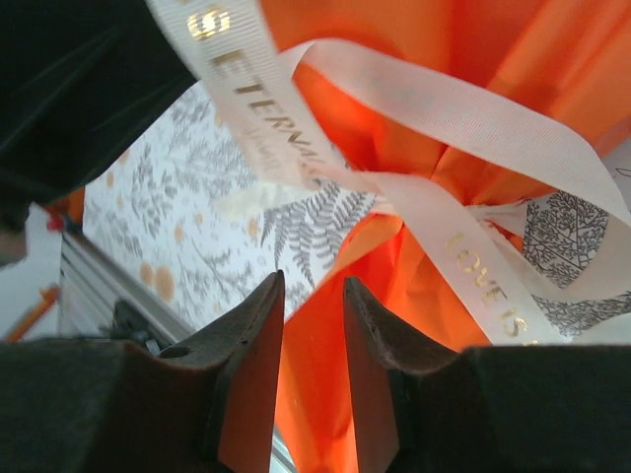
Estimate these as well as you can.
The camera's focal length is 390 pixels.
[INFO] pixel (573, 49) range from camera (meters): 0.138
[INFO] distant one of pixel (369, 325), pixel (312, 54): pixel (312, 54)
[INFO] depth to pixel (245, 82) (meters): 0.103
